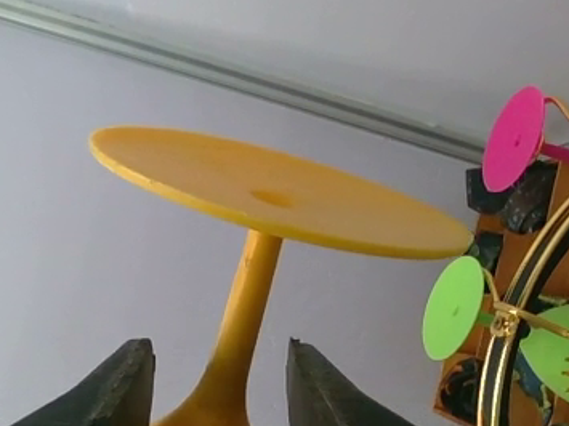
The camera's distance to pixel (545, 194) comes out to 769 mm.
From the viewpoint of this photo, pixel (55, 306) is 828 mm away.
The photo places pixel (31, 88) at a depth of 862 mm.
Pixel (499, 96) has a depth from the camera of 803 mm.
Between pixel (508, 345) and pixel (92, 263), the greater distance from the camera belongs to pixel (92, 263).
